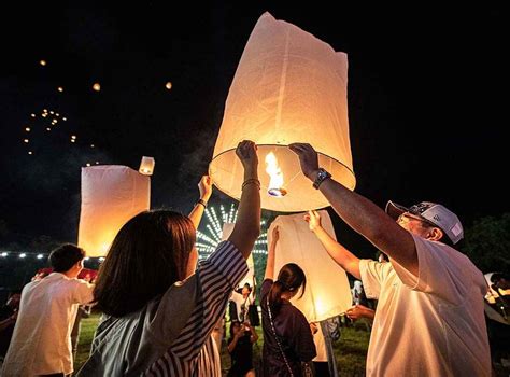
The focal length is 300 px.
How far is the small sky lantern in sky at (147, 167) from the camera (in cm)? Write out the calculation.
Endpoints: (149, 156), (145, 175)
Physical size ≈ 30.7 cm
Size in the image = √((149 − 145)² + (175 − 156)²) = 19 px
Distance = focal length × physical size ÷ size in the image = 300 × 30.7 ÷ 19 = 484.7 cm
